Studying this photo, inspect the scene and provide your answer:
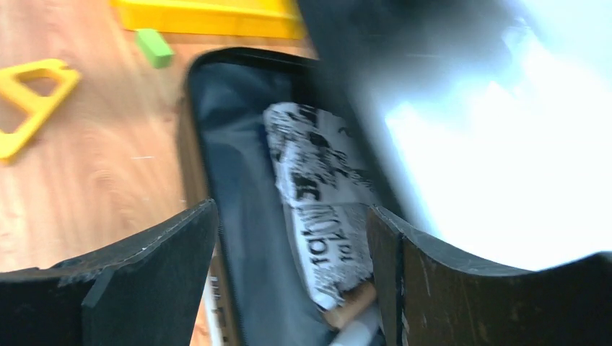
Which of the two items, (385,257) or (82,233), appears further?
(82,233)

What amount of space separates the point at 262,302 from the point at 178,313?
0.842 ft

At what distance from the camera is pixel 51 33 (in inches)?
14.98

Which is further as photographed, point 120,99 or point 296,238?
point 120,99

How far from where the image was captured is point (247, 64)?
1.179 feet

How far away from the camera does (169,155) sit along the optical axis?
38.8cm

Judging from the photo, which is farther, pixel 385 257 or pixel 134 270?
pixel 385 257

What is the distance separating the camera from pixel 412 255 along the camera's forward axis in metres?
0.09

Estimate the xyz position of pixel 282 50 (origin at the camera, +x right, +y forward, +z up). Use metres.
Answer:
(-0.040, 0.606, 0.236)

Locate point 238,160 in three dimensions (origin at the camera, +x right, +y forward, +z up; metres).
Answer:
(-0.083, 0.400, 0.014)

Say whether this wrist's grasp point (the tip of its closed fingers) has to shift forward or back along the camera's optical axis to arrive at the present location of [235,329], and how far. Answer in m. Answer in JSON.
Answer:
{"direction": "forward", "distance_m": 0.089}

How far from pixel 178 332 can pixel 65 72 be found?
37.7cm

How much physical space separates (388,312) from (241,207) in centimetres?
29.0

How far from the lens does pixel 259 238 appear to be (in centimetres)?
37.3

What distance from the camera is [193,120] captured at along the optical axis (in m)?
0.30

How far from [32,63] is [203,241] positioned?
1.193 feet

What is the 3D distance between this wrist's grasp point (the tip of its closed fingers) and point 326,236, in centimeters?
18.5

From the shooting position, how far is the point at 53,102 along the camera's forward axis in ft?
1.08

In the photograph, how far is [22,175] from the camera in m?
0.30

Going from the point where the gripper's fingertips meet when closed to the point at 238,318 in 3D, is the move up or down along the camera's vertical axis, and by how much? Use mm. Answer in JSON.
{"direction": "down", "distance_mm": 97}

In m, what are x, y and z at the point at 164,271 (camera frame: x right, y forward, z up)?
(-0.042, 0.094, -0.031)

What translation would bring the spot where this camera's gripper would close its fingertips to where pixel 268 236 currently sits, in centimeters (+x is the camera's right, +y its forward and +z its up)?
(-3.5, 22.2, -6.1)

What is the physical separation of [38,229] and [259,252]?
21.6cm

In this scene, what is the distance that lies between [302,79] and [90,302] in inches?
15.24

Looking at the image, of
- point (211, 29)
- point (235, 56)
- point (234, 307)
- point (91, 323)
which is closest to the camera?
point (91, 323)

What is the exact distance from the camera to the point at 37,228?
28.7 centimetres

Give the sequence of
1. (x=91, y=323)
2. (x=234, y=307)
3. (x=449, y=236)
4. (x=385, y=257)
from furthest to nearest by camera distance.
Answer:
1. (x=234, y=307)
2. (x=449, y=236)
3. (x=385, y=257)
4. (x=91, y=323)
